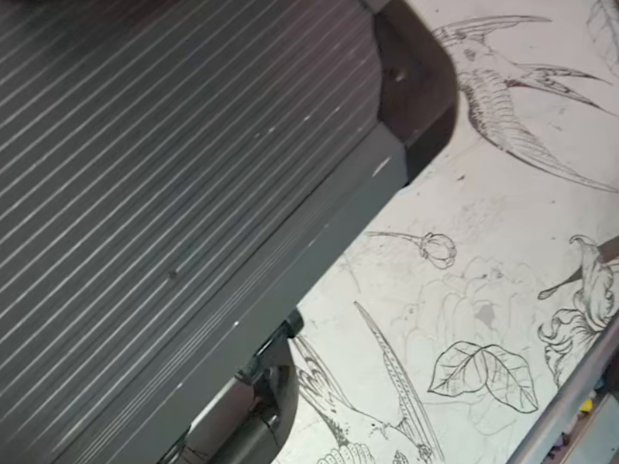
Measured from the camera, the surface at column 207, row 99 is 0.17 m away.
By my estimate, the surface at column 367, row 438 is 0.27 m from the camera.
The depth of the surface at column 520, row 159 is 0.37 m.
The range from the camera to the surface at column 105, row 258 is 0.14 m.
The surface at column 177, row 309 lies at roughly 0.15 m from the camera.
Looking through the camera, the surface at column 445, row 177 is about 0.34 m away.
The surface at column 492, row 185 lies at roughly 0.36 m from the camera.
